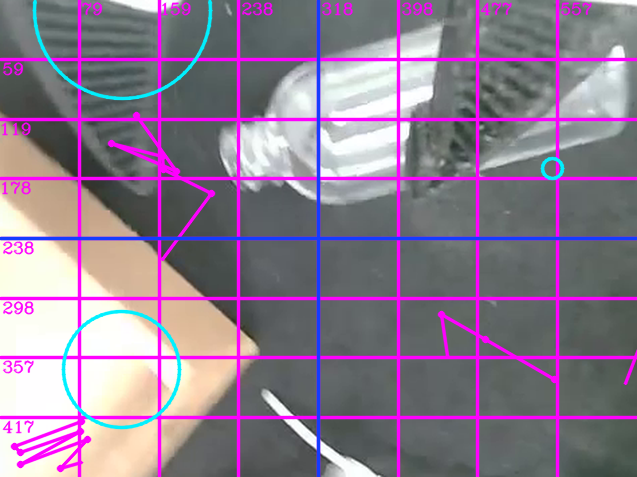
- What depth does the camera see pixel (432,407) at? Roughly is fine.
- ~19 centimeters
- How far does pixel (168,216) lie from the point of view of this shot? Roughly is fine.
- ~21 centimeters
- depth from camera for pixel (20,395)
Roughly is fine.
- ~22 centimeters
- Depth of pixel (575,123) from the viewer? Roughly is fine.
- ~17 centimeters
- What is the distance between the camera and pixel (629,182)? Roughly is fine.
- ~18 centimeters
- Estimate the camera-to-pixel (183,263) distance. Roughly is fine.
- ~21 centimeters
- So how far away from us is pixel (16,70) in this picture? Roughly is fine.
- ~22 centimeters
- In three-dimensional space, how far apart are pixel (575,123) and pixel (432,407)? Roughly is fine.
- ~10 centimeters
